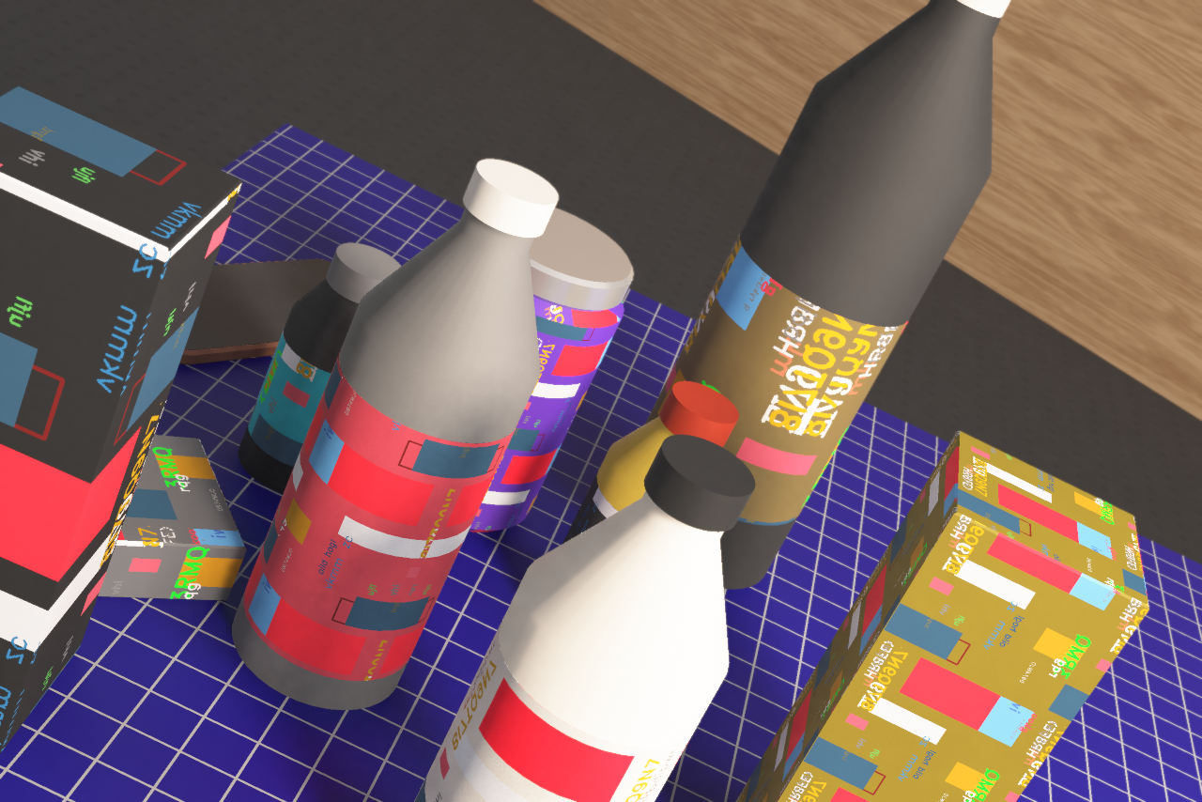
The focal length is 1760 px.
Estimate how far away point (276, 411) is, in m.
0.76
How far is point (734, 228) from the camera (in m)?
3.13
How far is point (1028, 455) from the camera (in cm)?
280.0
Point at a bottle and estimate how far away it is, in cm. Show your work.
Position in the image: (605, 649)
Edges: (514, 597), (713, 695)
Span in pixels = √((713 − 514)² + (695 − 597)²) = 222 px
True span ≈ 6.6 cm
Depth = focal length × true span ÷ span in pixels = 1760 × 6.6 ÷ 222 = 52.3 cm
